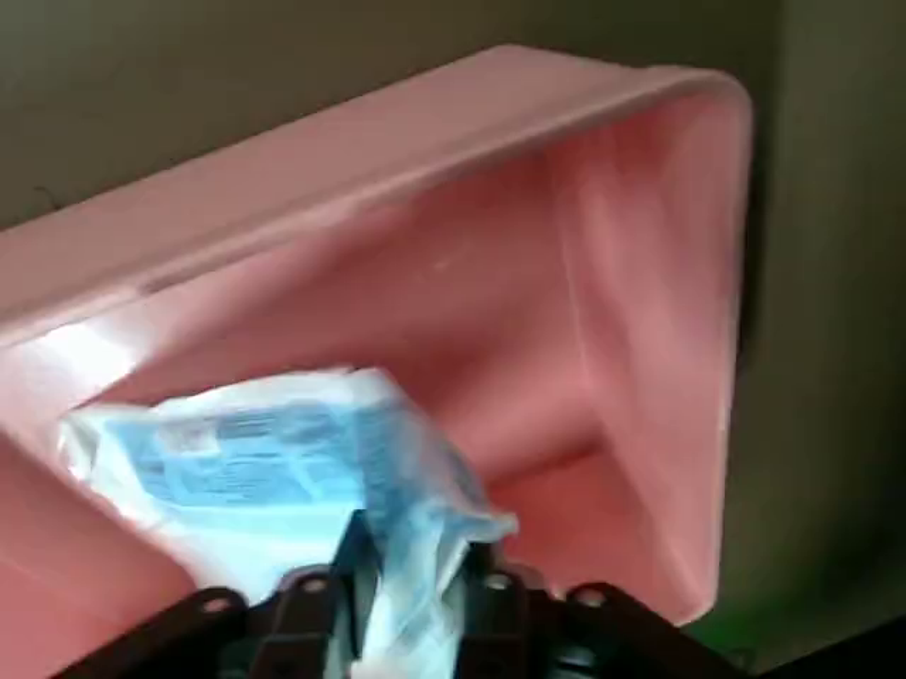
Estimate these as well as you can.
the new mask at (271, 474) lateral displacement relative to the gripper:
left by 6 centimeters
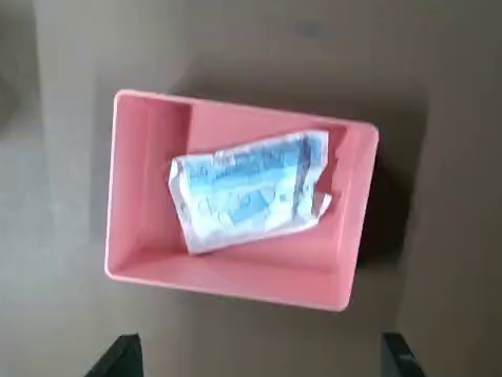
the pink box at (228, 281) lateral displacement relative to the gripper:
left by 7 centimeters
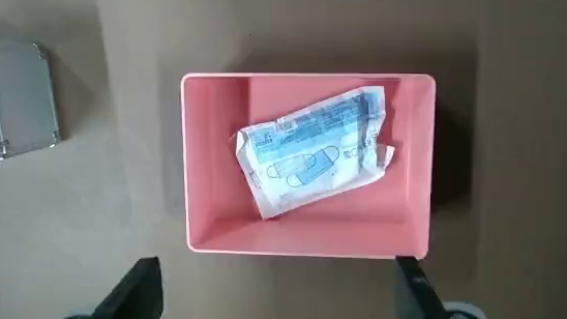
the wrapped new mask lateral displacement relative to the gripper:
right by 3 centimeters
